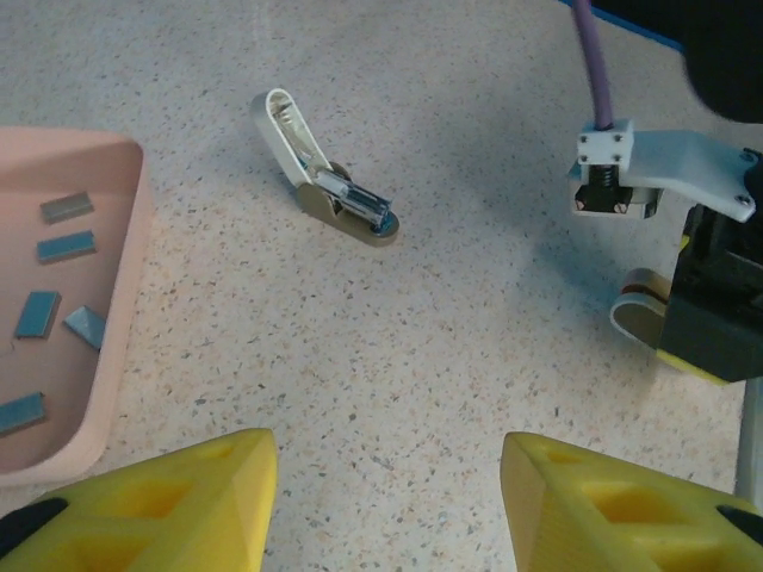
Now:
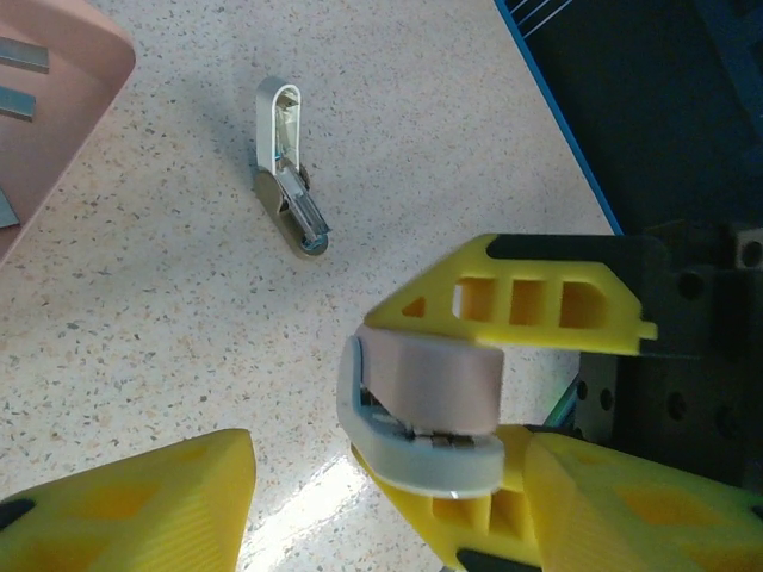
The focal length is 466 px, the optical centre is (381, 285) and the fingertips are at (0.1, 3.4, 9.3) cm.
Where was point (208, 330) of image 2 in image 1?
[324, 351]
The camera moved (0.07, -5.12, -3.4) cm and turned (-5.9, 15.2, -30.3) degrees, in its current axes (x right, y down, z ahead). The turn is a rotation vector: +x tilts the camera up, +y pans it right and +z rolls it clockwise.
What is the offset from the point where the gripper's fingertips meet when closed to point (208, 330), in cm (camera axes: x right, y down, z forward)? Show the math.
Match in image 1: (324, 351)
Lens distortion: small
Corrected for the turn = (324, 351) rotated by (5.9, -15.2, 30.3) degrees = (182, 234)
Disparity in y = 234 - 330 = -96 px
Pixels from centre = 234 - 285 = -51 px
Depth = (focal length × move down - pixels from centre × move ahead) / disparity = (466 × (-5.12) - (-51) × (-3.4)) / (-96) = (-2385.92 - 173.4) / (-96) = -2559.32 / (-96) = 26.7 cm
Right of the camera = (x - centre x) × depth / focal length = (208 - 381) × 26.7 / 466 = -9.9 cm
Down from the camera = (y - centre y) × depth / focal length = (330 - 285) × 26.7 / 466 = 2.6 cm
Offset = (right, down, depth) - fingertips = (-9.9, 2.6, 26.7) - (0.1, 3.4, 9.3) = (-10.0, -0.8, 17.4) cm
Between the fingers? no
